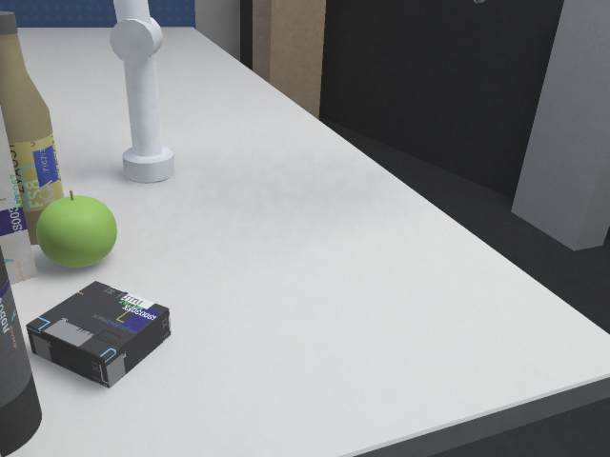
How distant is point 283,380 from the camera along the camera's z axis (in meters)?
0.42

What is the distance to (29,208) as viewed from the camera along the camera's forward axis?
562 mm

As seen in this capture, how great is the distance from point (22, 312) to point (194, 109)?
0.67 m

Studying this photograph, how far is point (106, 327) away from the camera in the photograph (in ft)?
1.38

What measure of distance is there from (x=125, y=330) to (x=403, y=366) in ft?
0.73

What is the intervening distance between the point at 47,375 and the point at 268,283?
0.696ft

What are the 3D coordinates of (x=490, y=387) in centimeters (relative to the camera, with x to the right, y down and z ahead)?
(14.6, 12.5, 42.4)

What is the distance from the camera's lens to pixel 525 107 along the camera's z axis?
2.45 meters

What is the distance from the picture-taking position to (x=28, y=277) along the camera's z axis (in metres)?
0.52

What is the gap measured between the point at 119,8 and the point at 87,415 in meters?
0.48

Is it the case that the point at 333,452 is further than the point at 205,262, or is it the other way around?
the point at 205,262

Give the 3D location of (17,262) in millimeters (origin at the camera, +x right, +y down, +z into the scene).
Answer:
(-272, 32, 510)

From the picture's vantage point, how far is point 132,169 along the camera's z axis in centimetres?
73.0

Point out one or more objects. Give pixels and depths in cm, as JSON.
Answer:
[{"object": "box", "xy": [100, 332], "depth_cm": 41.4}]

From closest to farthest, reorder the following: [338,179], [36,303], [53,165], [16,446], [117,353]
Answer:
[16,446]
[117,353]
[36,303]
[53,165]
[338,179]

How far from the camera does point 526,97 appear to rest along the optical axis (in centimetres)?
243.4

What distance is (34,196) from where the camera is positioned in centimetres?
55.8
